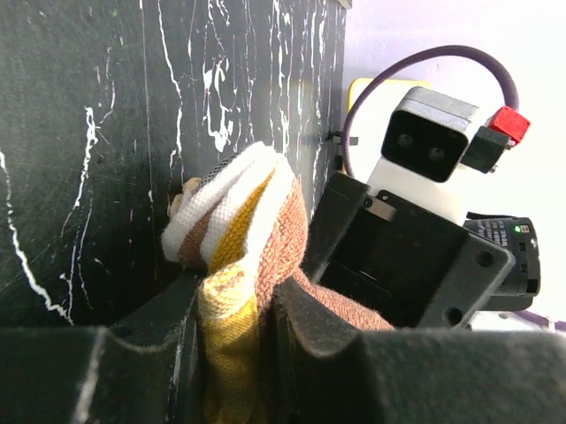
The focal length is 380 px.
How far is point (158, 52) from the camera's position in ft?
0.42

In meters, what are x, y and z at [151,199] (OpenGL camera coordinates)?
(-0.047, 0.005, -0.132)

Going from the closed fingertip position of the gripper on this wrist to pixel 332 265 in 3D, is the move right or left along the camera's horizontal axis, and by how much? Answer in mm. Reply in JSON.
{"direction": "right", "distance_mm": 43}

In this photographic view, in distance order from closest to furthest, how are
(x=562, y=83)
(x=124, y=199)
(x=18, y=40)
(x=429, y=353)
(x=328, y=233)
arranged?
(x=429, y=353) → (x=18, y=40) → (x=124, y=199) → (x=328, y=233) → (x=562, y=83)

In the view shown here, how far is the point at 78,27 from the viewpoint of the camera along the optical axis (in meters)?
0.09

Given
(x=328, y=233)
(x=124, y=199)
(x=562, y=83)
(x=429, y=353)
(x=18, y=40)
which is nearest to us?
(x=429, y=353)

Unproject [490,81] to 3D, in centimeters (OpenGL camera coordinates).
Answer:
(34.1, 21.6, -66.4)

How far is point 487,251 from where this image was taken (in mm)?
197

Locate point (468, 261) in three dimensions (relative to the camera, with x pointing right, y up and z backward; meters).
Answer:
(0.091, -0.024, -0.197)

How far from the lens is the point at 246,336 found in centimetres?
9.6

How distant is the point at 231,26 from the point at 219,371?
0.16 meters

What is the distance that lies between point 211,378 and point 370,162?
52.5 centimetres

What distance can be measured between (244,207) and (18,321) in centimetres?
6.5

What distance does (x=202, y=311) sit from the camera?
0.311ft

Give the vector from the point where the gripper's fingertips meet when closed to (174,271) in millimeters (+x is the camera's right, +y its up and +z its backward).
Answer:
(-28, -4, -4)

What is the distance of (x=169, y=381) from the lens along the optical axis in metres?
0.07

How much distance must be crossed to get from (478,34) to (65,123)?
0.73 meters

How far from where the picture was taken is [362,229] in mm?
220

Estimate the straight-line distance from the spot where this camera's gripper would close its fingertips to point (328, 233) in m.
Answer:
0.07

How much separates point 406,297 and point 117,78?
0.562 feet

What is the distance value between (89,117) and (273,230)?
61 mm

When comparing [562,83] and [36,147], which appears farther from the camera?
[562,83]

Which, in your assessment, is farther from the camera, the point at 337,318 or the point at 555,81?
the point at 555,81

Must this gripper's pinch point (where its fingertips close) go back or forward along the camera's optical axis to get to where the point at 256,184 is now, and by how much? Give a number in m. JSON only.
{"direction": "back", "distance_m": 0.027}

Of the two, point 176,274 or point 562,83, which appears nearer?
point 176,274

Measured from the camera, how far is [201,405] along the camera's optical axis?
103 millimetres

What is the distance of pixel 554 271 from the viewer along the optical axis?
0.70m
